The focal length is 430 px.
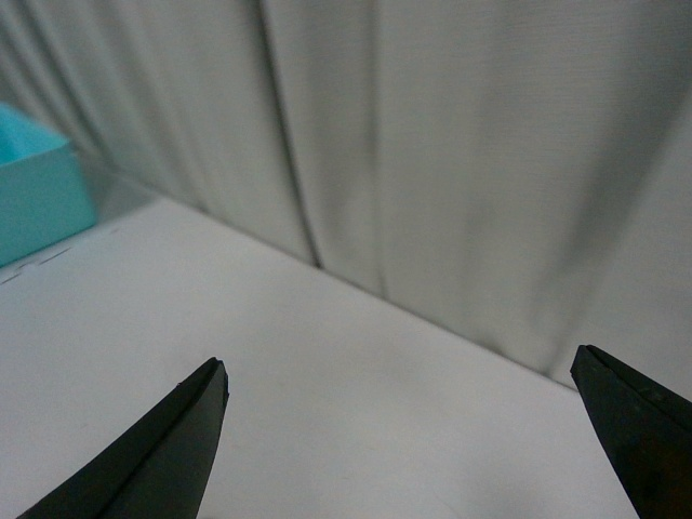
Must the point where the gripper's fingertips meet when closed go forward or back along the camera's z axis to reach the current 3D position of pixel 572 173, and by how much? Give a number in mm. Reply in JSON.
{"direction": "forward", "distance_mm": 101}

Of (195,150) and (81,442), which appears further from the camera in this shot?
(195,150)

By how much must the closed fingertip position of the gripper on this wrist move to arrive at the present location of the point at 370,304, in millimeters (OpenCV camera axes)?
(13, 12, 273)

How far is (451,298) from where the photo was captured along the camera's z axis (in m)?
0.311

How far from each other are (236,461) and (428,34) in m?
0.266

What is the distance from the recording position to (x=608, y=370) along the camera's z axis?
8.4cm

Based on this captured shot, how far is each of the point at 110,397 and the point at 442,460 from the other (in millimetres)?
239

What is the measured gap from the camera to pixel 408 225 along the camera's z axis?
287 mm

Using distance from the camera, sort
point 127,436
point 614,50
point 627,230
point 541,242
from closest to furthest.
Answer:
point 127,436
point 614,50
point 627,230
point 541,242

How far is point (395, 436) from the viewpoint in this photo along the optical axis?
0.913 feet

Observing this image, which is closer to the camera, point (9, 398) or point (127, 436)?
point (127, 436)

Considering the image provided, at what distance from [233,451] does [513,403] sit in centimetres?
18.8

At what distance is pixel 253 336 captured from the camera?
0.354m

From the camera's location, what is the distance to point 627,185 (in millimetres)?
194

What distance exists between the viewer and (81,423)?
11.77 inches

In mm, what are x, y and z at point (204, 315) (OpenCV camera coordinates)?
(-124, 44, 377)

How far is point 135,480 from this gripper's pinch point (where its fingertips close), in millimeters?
54

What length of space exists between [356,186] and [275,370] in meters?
0.151

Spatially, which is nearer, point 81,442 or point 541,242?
point 541,242

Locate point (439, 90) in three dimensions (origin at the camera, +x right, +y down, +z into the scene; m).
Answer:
(0.046, -0.087, 0.213)

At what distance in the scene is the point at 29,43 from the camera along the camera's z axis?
514 millimetres

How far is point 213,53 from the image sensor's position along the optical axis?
1.016 feet

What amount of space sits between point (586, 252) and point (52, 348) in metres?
0.403

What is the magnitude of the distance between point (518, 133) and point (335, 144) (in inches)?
5.25

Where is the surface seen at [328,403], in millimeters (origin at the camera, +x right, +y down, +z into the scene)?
(-13, 97, 300)

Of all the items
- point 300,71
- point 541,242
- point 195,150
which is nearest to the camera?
point 541,242

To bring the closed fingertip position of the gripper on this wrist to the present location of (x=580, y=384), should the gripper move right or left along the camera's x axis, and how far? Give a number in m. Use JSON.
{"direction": "right", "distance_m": 0.045}
